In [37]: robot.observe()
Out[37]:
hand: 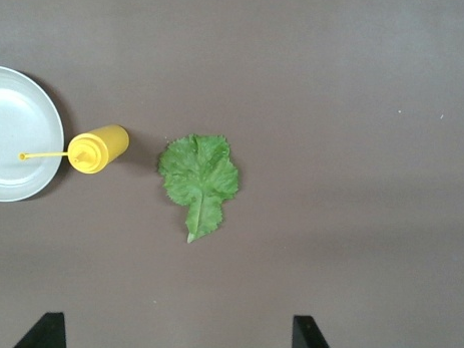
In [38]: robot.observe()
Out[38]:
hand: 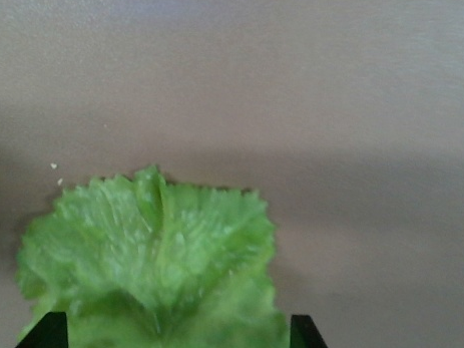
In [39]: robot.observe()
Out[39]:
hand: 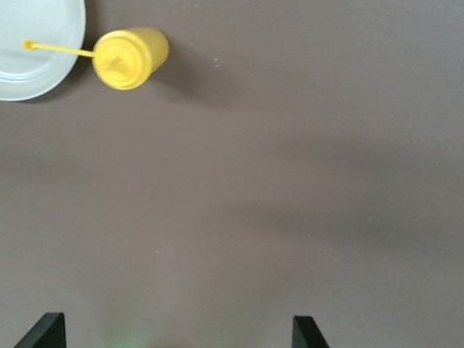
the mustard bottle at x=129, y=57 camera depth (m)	0.300
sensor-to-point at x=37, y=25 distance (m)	0.425
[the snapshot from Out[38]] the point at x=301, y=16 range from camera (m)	0.155
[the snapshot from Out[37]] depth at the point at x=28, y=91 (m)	0.546
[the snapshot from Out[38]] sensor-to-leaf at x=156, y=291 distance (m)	0.159
